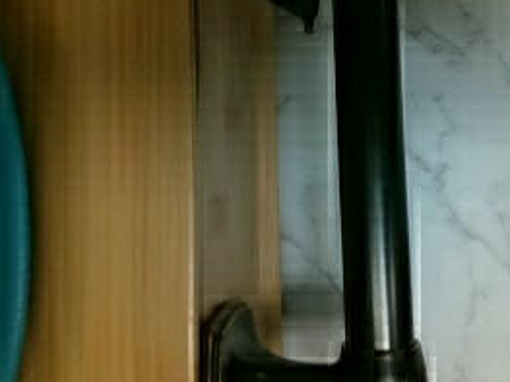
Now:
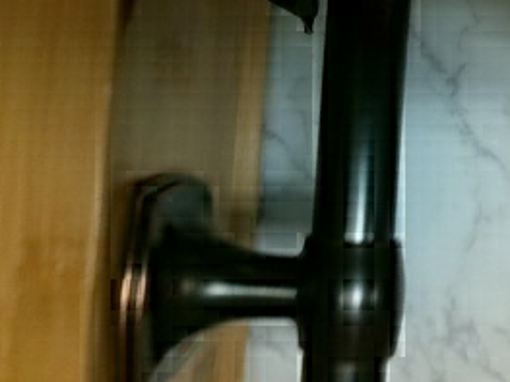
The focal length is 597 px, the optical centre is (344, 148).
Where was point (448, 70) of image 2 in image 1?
[434, 169]
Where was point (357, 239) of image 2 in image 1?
[385, 347]
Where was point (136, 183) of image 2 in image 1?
[203, 322]
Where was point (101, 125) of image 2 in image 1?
[189, 294]
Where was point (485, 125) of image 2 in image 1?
[471, 213]
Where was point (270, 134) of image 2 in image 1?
[286, 237]
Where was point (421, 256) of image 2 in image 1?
[429, 334]
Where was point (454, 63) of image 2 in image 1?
[438, 162]
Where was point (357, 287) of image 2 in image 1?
out of view
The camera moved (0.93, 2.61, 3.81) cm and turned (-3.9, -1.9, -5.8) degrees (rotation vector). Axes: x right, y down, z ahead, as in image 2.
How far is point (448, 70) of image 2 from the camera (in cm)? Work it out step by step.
In image 1: (434, 169)
Lens distortion: small
Corrected for the turn = (434, 169) rotated by (3.9, 1.9, 5.8) degrees = (454, 138)
Disparity in y = 138 - 70 = 68 px
Pixels from centre = 138 - 148 = -10 px
Depth = (focal length * move down - pixels from centre * move ahead) / disparity = (597 * 2.61 - (-10) * 3.81) / 68 = (1558.17 - (-38.1)) / 68 = 1596.27 / 68 = 23.5 cm
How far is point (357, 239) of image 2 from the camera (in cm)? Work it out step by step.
In image 1: (385, 347)
Lens distortion: small
Corrected for the turn = (385, 347) rotated by (3.9, 1.9, 5.8) degrees = (386, 307)
Disparity in y = 307 - 239 = 68 px
Pixels from centre = 307 - 148 = 159 px
Depth = (focal length * move down - pixels from centre * move ahead) / disparity = (597 * 2.61 - 159 * 3.81) / 68 = (1558.17 - 605.79) / 68 = 952.38 / 68 = 14.0 cm
